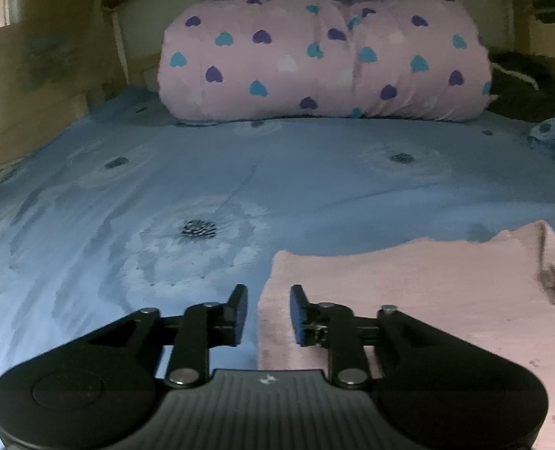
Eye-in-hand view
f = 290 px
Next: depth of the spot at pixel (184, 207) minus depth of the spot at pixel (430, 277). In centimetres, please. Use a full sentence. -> The camera's distance to the spot at pixel (184, 207) is greater than its distance to the spot at pixel (430, 277) by 15.7 cm.
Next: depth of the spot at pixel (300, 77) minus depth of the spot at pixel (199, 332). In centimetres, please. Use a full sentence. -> The camera's distance to the spot at pixel (300, 77) is greater than its distance to the spot at pixel (199, 332) by 50.0 cm.
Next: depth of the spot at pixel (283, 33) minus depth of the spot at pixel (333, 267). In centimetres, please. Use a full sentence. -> The camera's distance to the spot at pixel (283, 33) is greater than its distance to the spot at pixel (333, 267) by 30.0 cm.
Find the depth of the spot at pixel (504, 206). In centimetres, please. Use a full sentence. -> From the viewpoint of this photo, the spot at pixel (504, 206) is 30.7 cm away.
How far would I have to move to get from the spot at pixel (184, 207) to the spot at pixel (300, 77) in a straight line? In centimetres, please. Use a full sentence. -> A straight line from the spot at pixel (184, 207) to the spot at pixel (300, 77) would be 41.1 cm long.
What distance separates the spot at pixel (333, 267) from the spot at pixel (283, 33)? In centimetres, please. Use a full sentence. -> In the real scene, the spot at pixel (333, 267) and the spot at pixel (283, 33) are separated by 56.6 cm, point to point.
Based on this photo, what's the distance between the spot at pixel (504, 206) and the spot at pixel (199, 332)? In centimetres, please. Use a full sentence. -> The Euclidean distance from the spot at pixel (504, 206) to the spot at pixel (199, 332) measures 41.3 cm.
